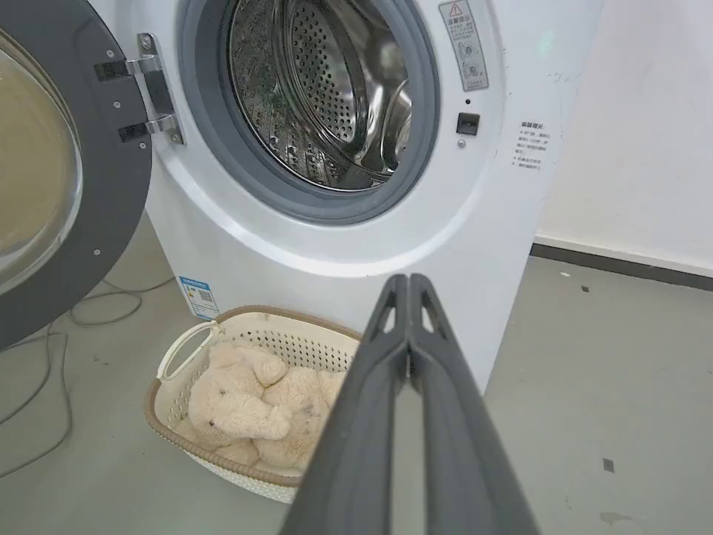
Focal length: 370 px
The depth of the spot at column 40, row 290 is 0.474 m.
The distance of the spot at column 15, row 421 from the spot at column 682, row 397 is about 1.226 m.
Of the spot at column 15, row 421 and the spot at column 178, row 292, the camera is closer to the spot at column 15, row 421.
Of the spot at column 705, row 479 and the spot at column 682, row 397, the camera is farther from the spot at column 682, row 397.
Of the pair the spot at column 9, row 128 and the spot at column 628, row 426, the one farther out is the spot at column 628, row 426.
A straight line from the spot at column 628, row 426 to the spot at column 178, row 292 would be 1.000 m long.
